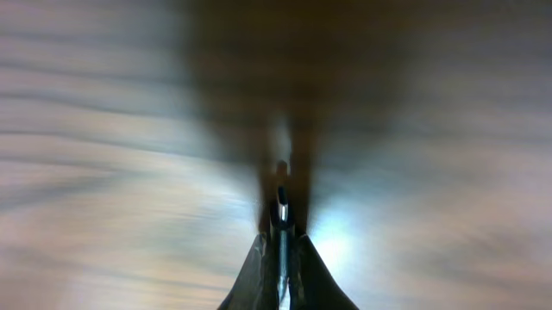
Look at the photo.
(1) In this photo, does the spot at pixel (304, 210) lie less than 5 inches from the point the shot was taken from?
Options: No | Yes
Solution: Yes
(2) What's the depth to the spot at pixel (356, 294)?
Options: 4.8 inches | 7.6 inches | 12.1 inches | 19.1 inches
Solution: 4.8 inches
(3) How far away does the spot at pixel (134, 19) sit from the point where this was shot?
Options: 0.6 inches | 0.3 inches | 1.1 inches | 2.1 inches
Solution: 2.1 inches
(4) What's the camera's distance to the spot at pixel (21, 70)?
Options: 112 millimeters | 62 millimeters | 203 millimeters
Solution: 62 millimeters
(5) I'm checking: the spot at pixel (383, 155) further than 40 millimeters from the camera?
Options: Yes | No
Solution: Yes
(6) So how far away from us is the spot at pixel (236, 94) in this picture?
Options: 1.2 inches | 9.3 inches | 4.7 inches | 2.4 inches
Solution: 2.4 inches
